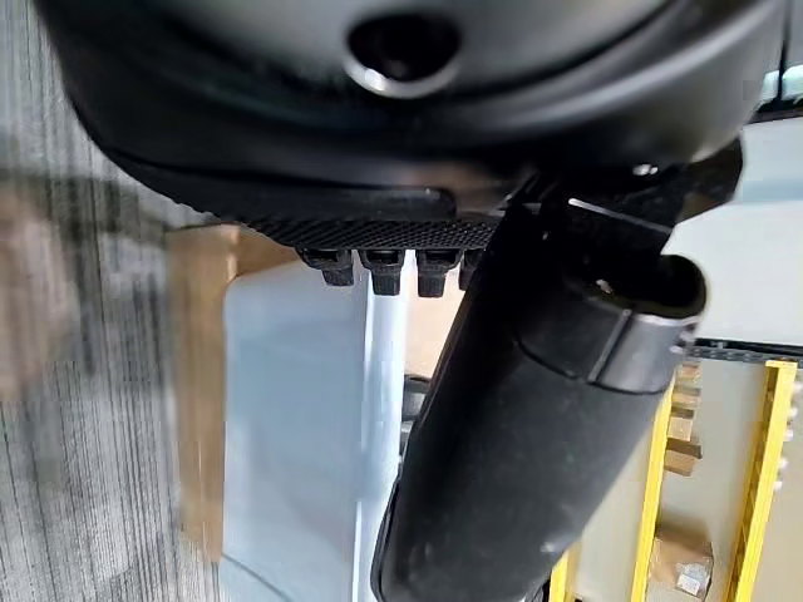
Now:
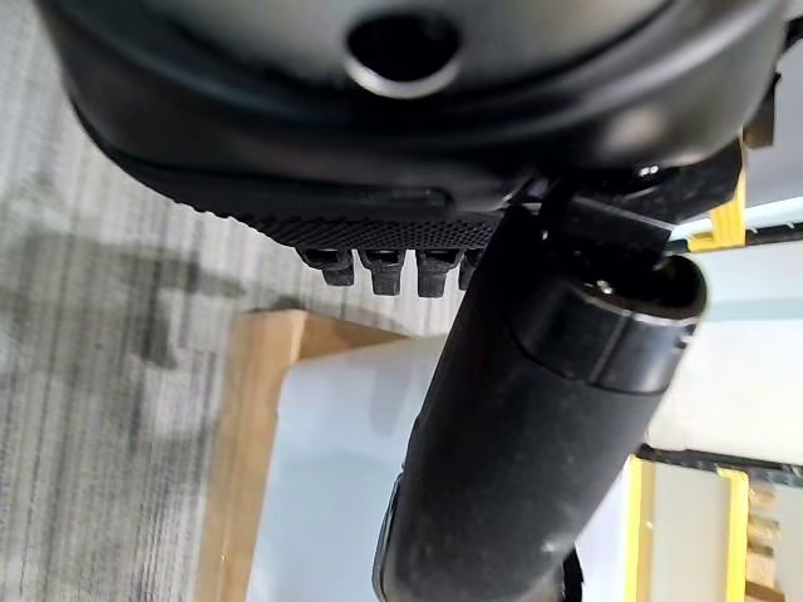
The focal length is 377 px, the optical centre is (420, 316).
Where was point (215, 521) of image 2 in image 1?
[187, 426]
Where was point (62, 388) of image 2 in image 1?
[3, 320]
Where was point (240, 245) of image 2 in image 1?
hidden
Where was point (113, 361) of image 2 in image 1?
[48, 291]
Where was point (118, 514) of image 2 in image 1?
[91, 429]
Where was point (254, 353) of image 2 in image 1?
[195, 272]
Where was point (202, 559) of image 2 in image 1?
[182, 458]
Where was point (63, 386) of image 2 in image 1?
[4, 319]
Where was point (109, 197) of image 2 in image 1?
[2, 116]
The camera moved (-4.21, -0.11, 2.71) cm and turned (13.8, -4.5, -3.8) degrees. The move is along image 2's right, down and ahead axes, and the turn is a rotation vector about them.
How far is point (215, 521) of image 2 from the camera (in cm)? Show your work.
Same point in image 1: (187, 426)
Lens distortion: small
With the camera's turn undone = (187, 426) rotated by (-13.8, 4.5, 3.8) degrees = (196, 509)
Disparity in x = 196 − 215 = -19 px
Pixels from centre = 196 − 420 = -224 px
Depth = (focal length × move right − pixels from centre × move ahead) / disparity = (377 × (-4.21) − (-224) × 2.71) / (-19) = (-1587.17 − (-607.04)) / (-19) = -980.13 / (-19) = 51.6 cm
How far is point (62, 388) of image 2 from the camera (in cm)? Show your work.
Same point in image 1: (3, 320)
Lens distortion: too large to triangulate
Depth ≈ 42.0 cm
